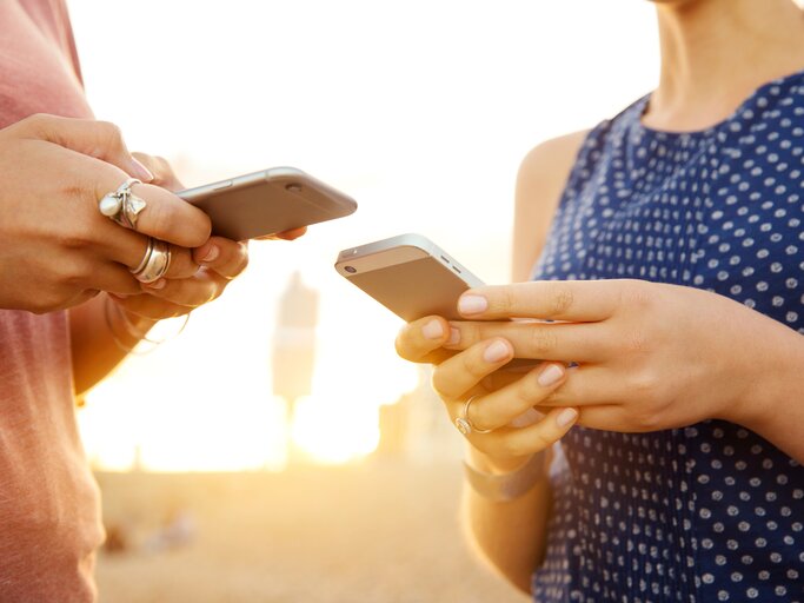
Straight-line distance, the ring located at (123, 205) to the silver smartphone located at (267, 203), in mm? about 67 millimeters
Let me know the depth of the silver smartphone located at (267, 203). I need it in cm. about 45.1 centimeters
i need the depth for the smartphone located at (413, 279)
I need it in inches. about 19.0 inches
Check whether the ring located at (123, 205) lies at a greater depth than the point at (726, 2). no
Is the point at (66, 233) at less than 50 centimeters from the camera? yes
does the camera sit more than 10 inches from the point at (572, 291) yes
